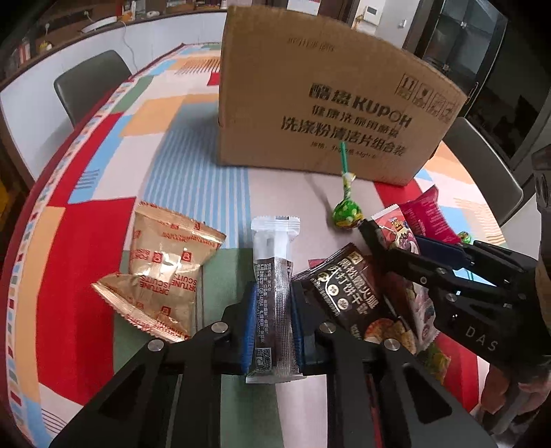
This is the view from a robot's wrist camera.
[request] The spot at pixel (x=416, y=349) — depth in inches? No need to be exact.
[reply] 5 inches
[request] How far does the spot at pixel (x=121, y=205) lie from the point of view of this shot in inches? No need to be exact.
[reply] 6 inches
[request] Estimate depth: the spot at pixel (x=126, y=151). Answer in inches. No need to be exact.
[reply] 8 inches
[request] Please report the distance between the lens and the spot at pixel (x=344, y=306). Answer in inches. No need to be exact.
[reply] 5 inches
[request] Depth-wise, the spot at pixel (x=212, y=206) or the spot at pixel (x=182, y=233): which comes first?
[reply] The spot at pixel (x=182, y=233)
[request] Can you tell if the spot at pixel (x=206, y=251) is more than 10 inches away from the camera? Reply YES or NO.
[reply] NO
[request] What's the spatial distance between the spot at pixel (x=344, y=306) and the spot at pixel (x=126, y=151) in inches? No need to be exact.
[reply] 11 inches
